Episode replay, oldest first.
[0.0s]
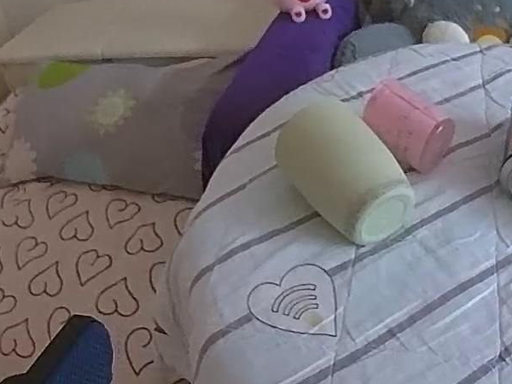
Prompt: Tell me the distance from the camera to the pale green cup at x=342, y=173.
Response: 39.0 cm

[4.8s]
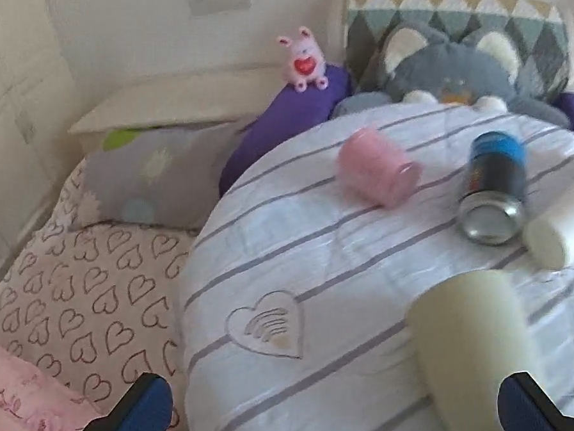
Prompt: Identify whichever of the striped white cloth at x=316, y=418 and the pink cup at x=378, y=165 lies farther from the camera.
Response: The pink cup

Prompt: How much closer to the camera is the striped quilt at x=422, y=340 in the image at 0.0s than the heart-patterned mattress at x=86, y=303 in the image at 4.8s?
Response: 58.4 cm

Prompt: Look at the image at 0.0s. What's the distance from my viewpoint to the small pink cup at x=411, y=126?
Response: 44.3 cm

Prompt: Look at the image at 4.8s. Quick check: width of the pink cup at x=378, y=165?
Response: 8.7 cm

